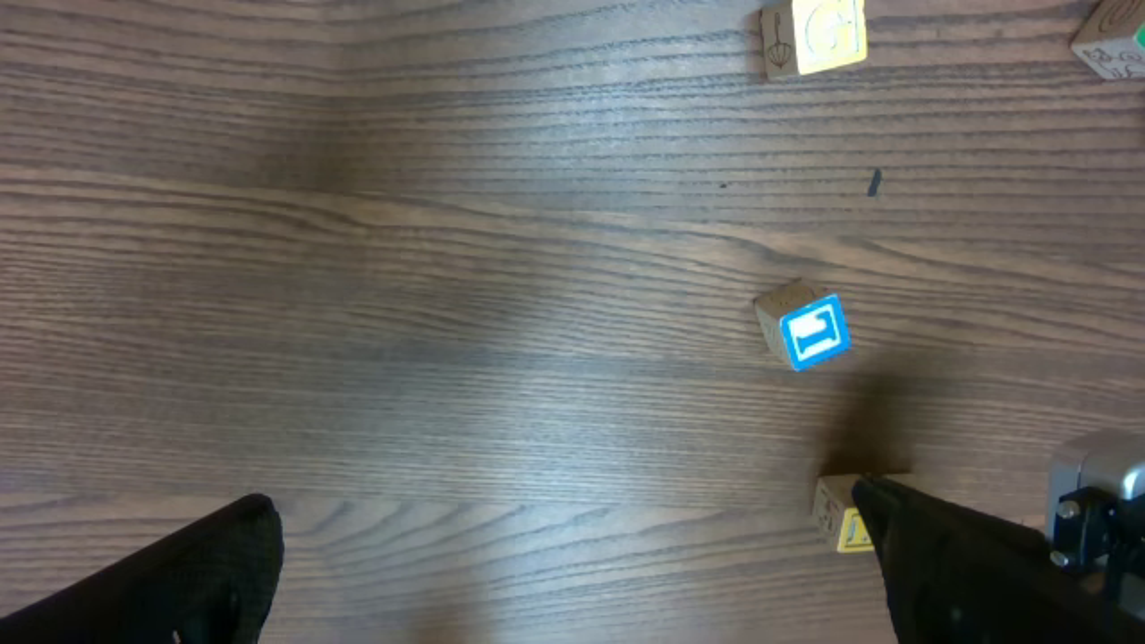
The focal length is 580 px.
the blue-framed end cube_width (m): 0.031
the blue-framed end cube camera distance (m): 0.275
the block located at (813, 29) camera depth (m): 0.232
